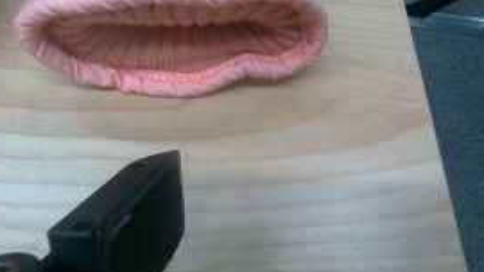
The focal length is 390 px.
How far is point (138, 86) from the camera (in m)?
0.147
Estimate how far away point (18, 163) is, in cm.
12.9
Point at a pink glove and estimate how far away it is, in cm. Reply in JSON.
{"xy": [158, 17], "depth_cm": 12.5}
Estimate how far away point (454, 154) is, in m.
0.944
